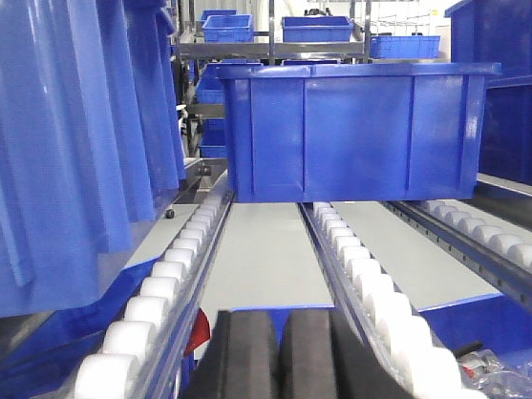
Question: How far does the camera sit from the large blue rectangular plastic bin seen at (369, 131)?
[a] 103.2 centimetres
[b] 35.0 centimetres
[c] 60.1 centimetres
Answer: c

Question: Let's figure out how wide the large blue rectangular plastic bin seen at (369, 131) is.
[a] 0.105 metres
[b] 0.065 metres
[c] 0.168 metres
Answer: c

